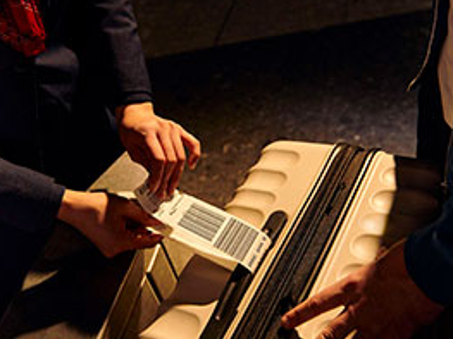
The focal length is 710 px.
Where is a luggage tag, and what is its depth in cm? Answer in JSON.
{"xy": [205, 228], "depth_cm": 109.2}
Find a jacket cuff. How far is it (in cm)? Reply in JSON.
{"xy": [434, 267], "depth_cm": 84.5}
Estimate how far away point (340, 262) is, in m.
1.034
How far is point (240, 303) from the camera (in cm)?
102.0
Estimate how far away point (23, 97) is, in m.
1.225
